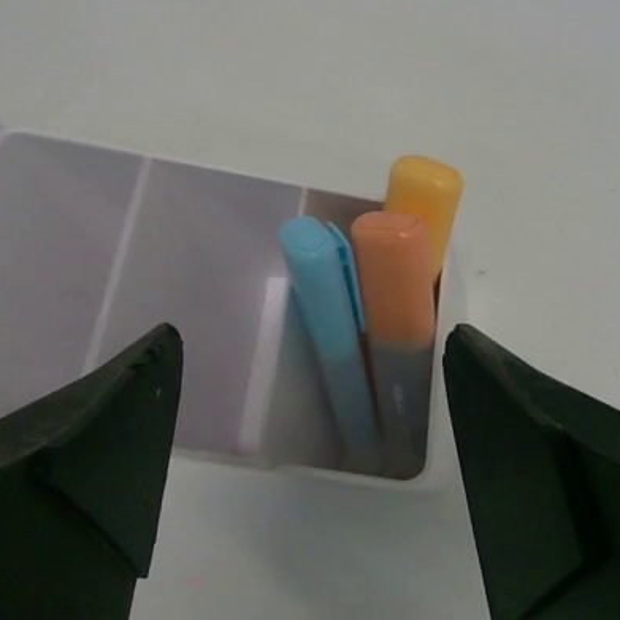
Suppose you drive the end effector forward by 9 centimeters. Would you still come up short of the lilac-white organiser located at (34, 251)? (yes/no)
no
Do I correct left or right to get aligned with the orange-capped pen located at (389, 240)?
Looks like right.
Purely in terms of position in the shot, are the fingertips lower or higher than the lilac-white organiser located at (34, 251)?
In the shot, the fingertips appear lower than the lilac-white organiser located at (34, 251).
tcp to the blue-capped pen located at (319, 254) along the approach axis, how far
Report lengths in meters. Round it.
Approximately 0.04 meters.
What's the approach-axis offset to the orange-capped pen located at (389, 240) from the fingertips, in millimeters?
Something like 39 millimeters.
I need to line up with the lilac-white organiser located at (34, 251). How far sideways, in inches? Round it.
Probably 4 inches to the left.
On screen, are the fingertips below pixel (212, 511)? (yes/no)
No.
